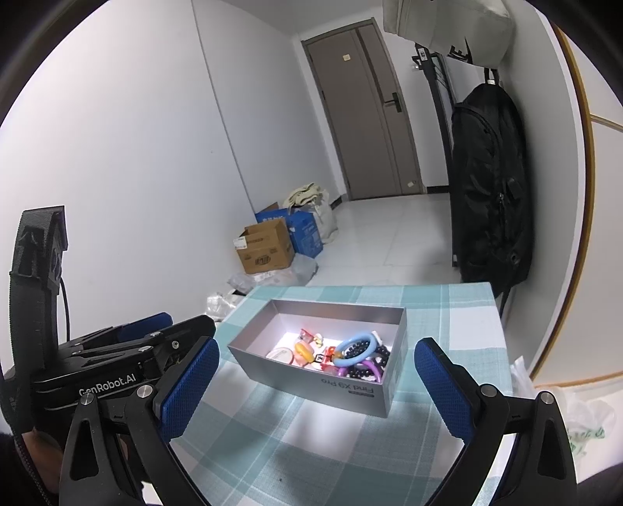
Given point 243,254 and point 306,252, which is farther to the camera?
point 306,252

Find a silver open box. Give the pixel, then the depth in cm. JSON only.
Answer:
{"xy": [351, 393], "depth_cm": 18.3}

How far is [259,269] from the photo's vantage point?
1246 millimetres

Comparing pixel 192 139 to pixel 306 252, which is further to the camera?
pixel 306 252

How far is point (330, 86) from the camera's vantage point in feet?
6.378

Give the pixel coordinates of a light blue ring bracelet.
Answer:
(356, 350)

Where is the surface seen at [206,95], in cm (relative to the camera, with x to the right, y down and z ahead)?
(-64.0, -100.7, 100.1)

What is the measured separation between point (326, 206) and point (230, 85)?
110.0 cm

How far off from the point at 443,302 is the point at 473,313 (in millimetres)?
50

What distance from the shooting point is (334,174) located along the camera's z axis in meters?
2.465

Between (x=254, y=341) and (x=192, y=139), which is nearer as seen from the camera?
(x=254, y=341)

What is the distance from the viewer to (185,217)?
1010 mm

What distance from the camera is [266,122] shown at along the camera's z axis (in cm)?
148.4

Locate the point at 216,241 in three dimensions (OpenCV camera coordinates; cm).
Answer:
(-53.6, -14.9, 118.1)

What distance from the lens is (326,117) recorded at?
2139mm

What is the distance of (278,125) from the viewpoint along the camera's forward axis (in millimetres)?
1612

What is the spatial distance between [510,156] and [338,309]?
1.275ft

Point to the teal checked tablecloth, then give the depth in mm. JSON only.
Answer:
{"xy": [312, 440], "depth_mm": 188}

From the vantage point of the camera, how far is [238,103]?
1.231 metres

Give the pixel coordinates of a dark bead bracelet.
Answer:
[368,370]

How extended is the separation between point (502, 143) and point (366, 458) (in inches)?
18.80
